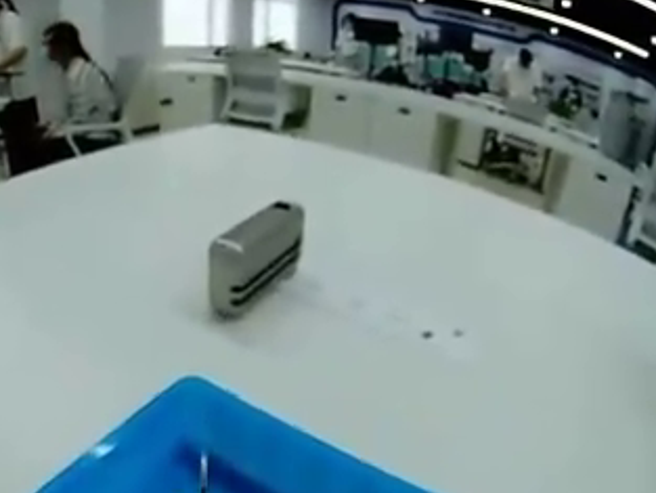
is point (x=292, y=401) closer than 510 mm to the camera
Yes.
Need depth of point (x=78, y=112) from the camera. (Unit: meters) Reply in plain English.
Point (x=78, y=112) has a depth from the camera of 1.851 m.
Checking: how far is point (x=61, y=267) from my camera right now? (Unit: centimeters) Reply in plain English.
The range from the camera to point (x=61, y=267) is 38.2 cm.
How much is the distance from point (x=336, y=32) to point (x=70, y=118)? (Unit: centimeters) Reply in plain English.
The straight-line distance between point (x=336, y=32) and point (x=70, y=118) is 534.5 cm.
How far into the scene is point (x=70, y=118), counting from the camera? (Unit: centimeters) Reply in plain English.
From the viewpoint of this photo, point (x=70, y=118) is 186.9 cm away.
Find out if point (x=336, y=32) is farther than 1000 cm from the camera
No.
